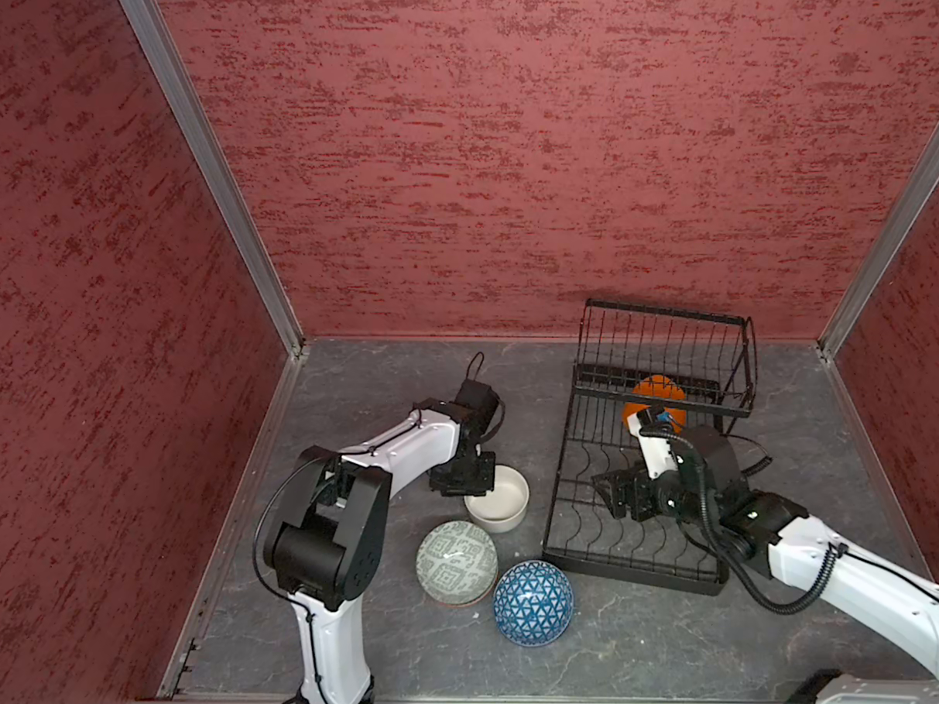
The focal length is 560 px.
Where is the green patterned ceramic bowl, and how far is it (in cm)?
(458, 562), 87.0 cm
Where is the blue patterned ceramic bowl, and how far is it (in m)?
(533, 602), 0.845 m
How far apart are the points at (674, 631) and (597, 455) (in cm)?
32.3
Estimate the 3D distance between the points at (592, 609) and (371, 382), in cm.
64.2
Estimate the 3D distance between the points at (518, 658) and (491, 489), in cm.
24.9
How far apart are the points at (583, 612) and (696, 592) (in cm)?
18.0
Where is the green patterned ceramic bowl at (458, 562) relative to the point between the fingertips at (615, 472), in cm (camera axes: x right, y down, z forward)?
-23.8, 14.4, 3.3
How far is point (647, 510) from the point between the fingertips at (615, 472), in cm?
10.5
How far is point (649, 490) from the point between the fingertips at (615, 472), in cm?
10.6
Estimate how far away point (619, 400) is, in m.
0.85
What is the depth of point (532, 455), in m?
1.05
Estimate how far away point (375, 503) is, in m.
0.52
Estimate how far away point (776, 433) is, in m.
1.09
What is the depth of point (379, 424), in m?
1.09
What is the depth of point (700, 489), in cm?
62.8
